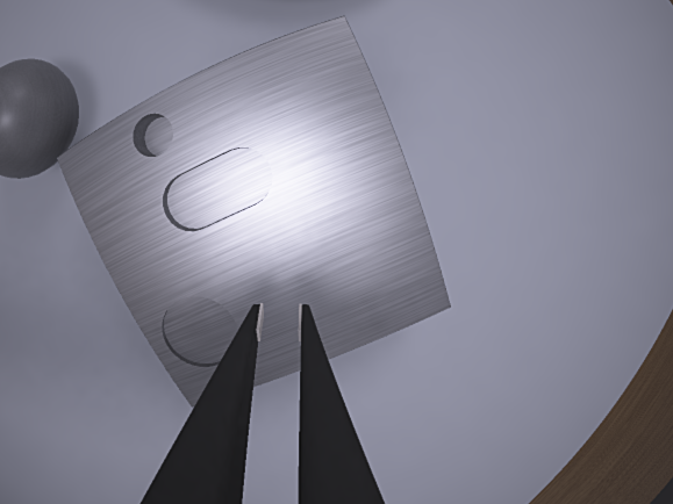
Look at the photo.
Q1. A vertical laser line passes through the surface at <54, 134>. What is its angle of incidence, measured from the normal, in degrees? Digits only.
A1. 76

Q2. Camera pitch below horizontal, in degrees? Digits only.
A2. 74

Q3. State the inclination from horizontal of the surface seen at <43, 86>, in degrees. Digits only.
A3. 62

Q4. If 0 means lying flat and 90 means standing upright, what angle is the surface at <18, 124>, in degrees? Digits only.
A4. 37

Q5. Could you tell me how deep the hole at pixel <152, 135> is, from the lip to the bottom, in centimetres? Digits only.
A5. 1.5

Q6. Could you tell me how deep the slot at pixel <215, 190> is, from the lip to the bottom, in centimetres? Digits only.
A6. 0.7

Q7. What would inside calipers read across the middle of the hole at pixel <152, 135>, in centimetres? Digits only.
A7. 1.9

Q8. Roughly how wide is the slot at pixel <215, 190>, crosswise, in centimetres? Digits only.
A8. 2.6

